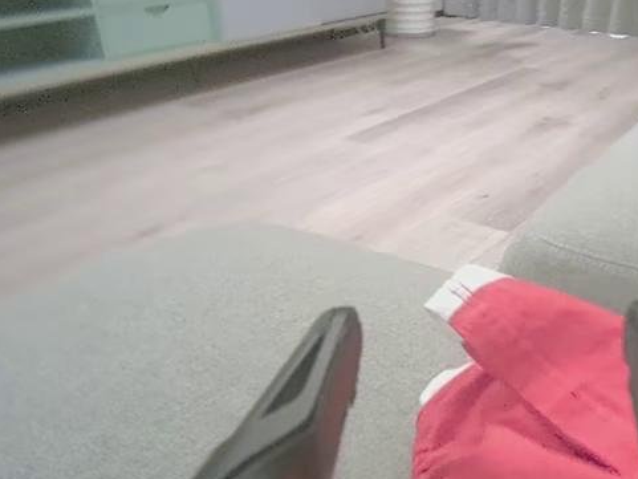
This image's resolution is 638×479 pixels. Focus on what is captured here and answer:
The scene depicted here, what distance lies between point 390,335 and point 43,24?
2113 mm

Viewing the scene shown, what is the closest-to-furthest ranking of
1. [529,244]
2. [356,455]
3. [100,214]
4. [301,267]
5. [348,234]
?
[356,455] < [301,267] < [529,244] < [348,234] < [100,214]

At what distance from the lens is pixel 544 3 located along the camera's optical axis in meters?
3.652

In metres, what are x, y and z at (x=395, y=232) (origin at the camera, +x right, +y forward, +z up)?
(0.160, 1.381, 0.014)

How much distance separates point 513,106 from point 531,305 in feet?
6.815

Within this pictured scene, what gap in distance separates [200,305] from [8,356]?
0.364 ft

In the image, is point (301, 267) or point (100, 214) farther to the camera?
point (100, 214)

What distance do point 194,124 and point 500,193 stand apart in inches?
42.33

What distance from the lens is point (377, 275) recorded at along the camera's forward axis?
494mm

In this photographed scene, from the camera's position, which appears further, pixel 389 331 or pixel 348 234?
pixel 348 234

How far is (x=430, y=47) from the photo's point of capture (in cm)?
322.7

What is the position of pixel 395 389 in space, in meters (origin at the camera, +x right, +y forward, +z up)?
(0.040, 0.348, -0.080)

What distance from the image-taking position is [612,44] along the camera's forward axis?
3.156 meters

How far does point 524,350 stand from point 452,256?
103.1 cm

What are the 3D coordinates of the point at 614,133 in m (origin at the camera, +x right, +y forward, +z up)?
(0.894, 1.882, 0.334)

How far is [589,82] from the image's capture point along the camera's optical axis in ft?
8.058

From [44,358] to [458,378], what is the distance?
25.8 cm

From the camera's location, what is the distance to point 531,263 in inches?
23.59

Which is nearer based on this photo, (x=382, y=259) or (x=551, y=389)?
(x=551, y=389)

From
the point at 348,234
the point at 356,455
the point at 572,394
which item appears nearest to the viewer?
the point at 572,394

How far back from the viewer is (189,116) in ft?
7.525

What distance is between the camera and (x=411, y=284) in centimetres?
47.4

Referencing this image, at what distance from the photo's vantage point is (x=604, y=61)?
2.812 metres
